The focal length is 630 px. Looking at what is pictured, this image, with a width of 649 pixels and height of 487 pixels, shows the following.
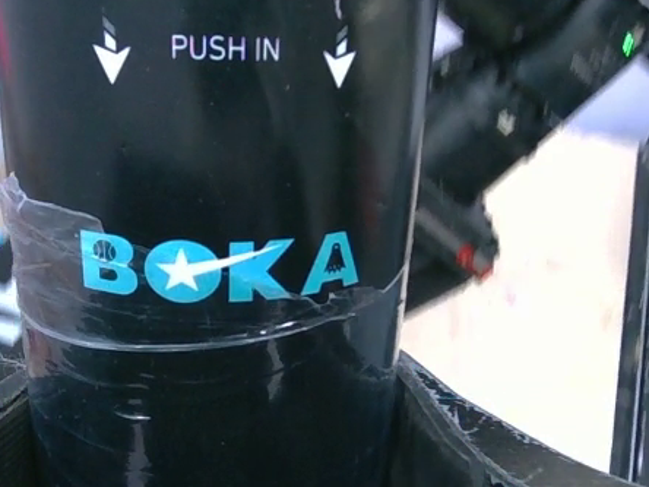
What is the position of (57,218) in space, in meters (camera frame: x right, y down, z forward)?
(-0.034, -0.003, 0.077)

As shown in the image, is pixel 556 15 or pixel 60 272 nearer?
pixel 60 272

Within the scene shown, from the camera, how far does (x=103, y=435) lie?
0.083 metres

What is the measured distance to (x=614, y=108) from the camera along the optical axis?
0.766m

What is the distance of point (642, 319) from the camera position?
0.564 meters

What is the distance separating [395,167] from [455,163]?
0.213 metres

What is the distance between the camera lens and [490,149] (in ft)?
0.953

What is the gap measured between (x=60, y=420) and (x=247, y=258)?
3.9cm

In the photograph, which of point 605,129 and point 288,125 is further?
point 605,129

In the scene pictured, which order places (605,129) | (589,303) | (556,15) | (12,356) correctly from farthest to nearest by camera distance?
(605,129), (589,303), (12,356), (556,15)

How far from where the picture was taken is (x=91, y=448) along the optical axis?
8.4cm

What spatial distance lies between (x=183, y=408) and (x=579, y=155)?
28.47 inches

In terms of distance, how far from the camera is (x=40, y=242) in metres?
0.080

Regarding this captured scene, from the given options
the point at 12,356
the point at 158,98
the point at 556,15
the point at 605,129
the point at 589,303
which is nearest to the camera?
the point at 158,98

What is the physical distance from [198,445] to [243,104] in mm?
45

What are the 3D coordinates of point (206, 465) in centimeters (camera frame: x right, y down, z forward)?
(-1.6, 3.0, 8.3)

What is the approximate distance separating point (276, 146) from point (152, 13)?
0.020 m

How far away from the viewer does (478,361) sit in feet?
1.739

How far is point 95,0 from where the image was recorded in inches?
2.68

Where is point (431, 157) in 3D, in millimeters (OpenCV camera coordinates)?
(48, -39, 295)

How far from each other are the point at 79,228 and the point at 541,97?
243 millimetres

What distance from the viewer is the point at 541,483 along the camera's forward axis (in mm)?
76
